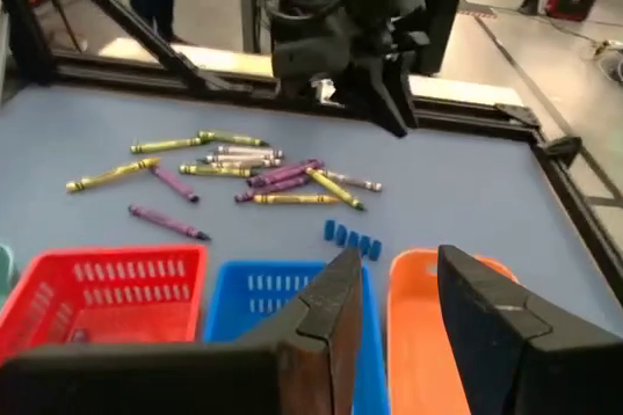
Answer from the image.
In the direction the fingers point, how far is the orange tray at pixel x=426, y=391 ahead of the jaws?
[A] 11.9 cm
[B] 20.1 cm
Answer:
A
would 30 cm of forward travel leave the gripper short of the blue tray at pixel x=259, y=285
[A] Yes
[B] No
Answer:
B
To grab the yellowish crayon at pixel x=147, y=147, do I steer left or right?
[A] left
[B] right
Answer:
A
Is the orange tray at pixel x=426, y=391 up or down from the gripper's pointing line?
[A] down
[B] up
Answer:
A
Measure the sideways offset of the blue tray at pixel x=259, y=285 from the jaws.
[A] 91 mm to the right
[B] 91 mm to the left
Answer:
B
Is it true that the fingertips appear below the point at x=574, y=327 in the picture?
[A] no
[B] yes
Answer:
A
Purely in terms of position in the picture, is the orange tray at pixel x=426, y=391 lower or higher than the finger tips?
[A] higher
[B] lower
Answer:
B
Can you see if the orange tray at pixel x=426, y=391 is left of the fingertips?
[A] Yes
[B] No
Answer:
B
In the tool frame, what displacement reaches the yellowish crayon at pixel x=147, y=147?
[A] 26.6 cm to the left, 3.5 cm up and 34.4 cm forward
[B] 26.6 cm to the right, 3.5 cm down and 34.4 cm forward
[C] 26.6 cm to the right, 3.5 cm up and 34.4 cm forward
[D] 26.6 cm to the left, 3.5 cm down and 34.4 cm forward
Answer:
D
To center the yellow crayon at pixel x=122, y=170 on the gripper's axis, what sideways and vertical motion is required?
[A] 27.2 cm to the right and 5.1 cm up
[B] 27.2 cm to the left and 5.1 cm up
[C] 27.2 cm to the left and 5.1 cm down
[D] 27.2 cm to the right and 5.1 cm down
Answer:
C
